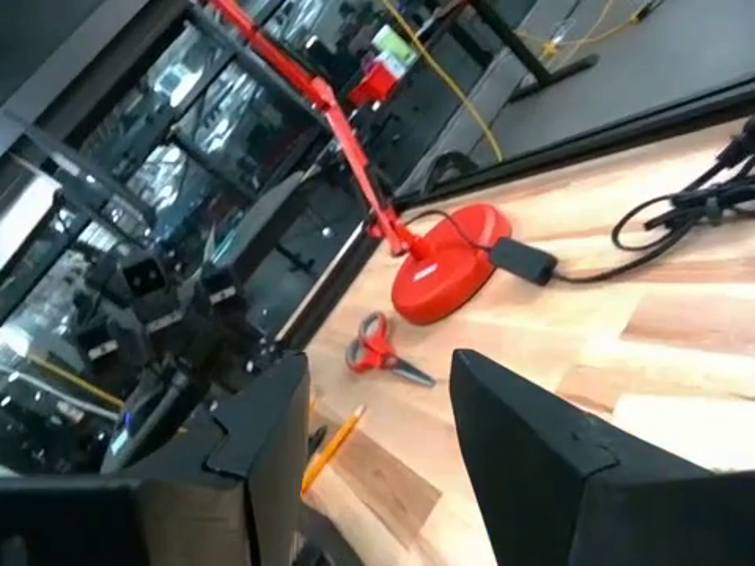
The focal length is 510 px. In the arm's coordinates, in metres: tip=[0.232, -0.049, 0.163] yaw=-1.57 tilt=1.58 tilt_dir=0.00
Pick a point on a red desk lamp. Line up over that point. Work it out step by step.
Red desk lamp: pixel (447, 268)
Going straight down, the gripper lands: below the image
Offset right in the image ≈ -0.015 m
Offset up in the image ≈ 0.380 m
Image right, in the arm's axes = (cos(yaw), sin(yaw)) = (cos(-1.57), sin(-1.57)) = (0.001, -1.000)
Image up, in the arm's axes = (-sin(yaw), cos(yaw)) = (1.000, 0.001)
Move = offset right · image right + offset up · image up = -0.015 · (0.001, -1.000) + 0.380 · (1.000, 0.001) = (0.380, 0.015) m
New position = tip + move = (0.232, -0.049) + (0.380, 0.015) = (0.612, -0.034) m
Distance to move = √(0.380² + 0.015²) = 0.380 m
Already lined up (within 0.02 m)? 0.380 ≥ 0.02, so no
